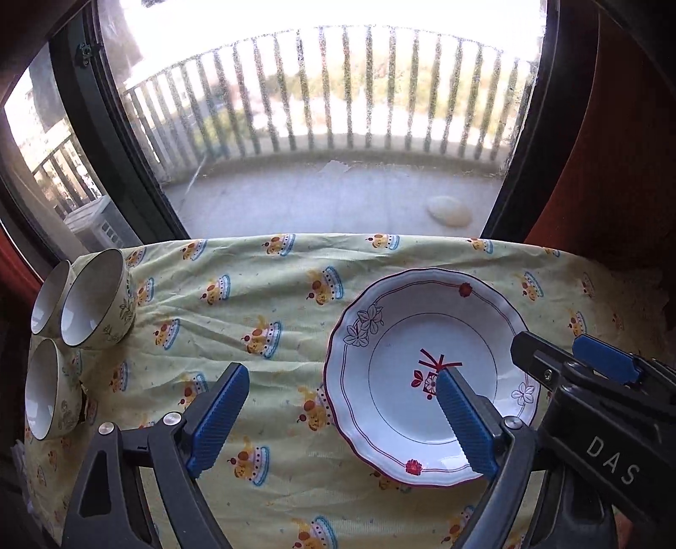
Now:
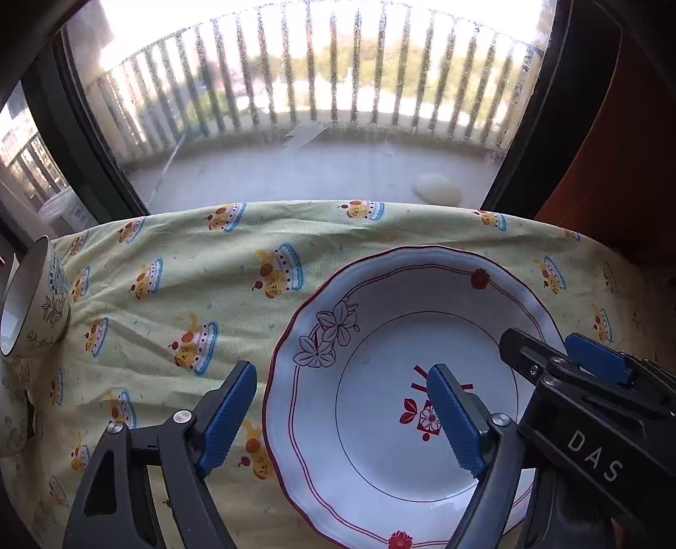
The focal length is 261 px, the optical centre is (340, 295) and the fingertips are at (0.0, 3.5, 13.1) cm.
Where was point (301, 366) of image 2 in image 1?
[348, 344]
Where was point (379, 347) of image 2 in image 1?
[397, 335]
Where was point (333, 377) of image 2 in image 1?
[367, 354]
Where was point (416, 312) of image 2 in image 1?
[422, 313]
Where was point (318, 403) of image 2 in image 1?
[357, 371]
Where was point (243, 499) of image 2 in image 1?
[299, 448]
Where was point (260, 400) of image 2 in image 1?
[316, 371]
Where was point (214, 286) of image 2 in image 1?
[276, 296]
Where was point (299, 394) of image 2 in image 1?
[347, 363]
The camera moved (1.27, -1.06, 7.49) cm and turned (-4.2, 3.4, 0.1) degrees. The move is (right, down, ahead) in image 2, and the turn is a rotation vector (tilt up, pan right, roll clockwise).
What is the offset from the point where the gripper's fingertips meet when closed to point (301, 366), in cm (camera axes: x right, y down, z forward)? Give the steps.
Match in image 1: (348, 344)
Lens distortion: small
With the camera's turn undone = (348, 344) rotated by (4.2, -3.4, -0.1) degrees = (333, 324)
Parallax in y = 324 − 366 = -42 px
Pixels from centre = 324 − 295 = 29 px
Depth = (focal length × move down − pixels from centre × move ahead) ÷ parallax = (261 × (-1.06) − 29 × 7.49) ÷ (-42) = (-276.66 − 217.21) ÷ (-42) = -493.87 ÷ (-42) = 11.8 cm
Right of the camera ≈ -1.9 cm
Down from the camera ≈ 3.3 cm
Offset = (right, down, depth) − fingertips = (-1.9, 3.3, 11.8) − (0.0, 3.5, 13.1) = (-1.9, -0.2, -1.3) cm
Would closing now pinch that exact spot? yes
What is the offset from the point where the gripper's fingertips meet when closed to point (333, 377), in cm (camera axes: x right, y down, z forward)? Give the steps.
Match in image 1: (367, 354)
Lens distortion: small
With the camera's turn undone = (367, 354) rotated by (4.2, -3.4, -0.1) degrees = (351, 334)
Parallax in y = 334 − 377 = -43 px
Pixels from centre = 334 − 295 = 39 px
Depth = (focal length × move down − pixels from centre × move ahead) ÷ parallax = (261 × (-1.06) − 39 × 7.49) ÷ (-43) = (-276.66 − 292.11) ÷ (-43) = -568.77 ÷ (-43) = 13.2 cm
Right of the camera ≈ -0.4 cm
Down from the camera ≈ 4.3 cm
Offset = (right, down, depth) − fingertips = (-0.4, 4.3, 13.2) − (0.0, 3.5, 13.1) = (-0.4, 0.8, 0.1) cm
Would closing now pinch that exact spot? yes
